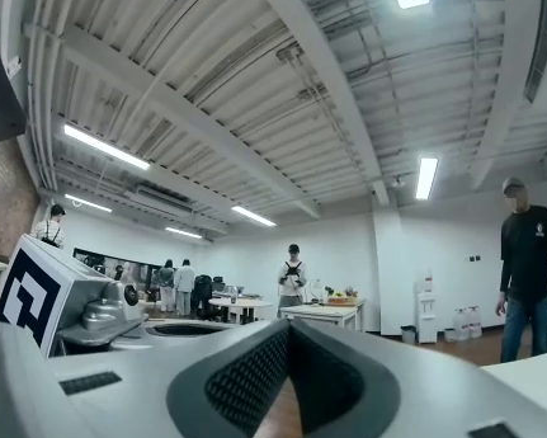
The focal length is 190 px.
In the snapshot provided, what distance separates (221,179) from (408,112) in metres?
3.227

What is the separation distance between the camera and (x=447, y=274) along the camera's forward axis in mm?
2520

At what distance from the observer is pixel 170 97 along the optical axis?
1729mm

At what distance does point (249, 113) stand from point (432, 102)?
2.161m

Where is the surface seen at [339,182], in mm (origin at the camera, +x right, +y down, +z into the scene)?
(1241, -700, 3440)

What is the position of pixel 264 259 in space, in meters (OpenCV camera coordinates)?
(-0.237, 1.056, 4.911)

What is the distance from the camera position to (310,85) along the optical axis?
1698 millimetres

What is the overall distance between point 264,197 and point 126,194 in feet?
10.107

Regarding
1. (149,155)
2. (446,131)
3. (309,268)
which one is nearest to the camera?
(446,131)

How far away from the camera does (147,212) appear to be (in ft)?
15.538

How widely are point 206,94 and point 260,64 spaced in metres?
0.712

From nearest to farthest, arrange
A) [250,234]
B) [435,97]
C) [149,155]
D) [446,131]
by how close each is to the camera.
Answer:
1. [435,97]
2. [446,131]
3. [149,155]
4. [250,234]

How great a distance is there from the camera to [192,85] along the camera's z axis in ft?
5.728

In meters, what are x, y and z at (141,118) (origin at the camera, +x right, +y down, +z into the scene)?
(-1.782, -1.329, 2.138)

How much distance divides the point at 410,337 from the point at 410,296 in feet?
2.392

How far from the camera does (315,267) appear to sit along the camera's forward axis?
4103mm

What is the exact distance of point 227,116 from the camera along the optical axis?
7.113 feet

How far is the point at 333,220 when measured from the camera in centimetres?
416.1

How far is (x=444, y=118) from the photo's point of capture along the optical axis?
1.700m

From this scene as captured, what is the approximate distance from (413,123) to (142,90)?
3.073m

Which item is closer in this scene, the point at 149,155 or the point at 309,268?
the point at 149,155

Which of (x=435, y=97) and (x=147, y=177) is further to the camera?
(x=147, y=177)

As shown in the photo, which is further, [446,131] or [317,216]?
[317,216]
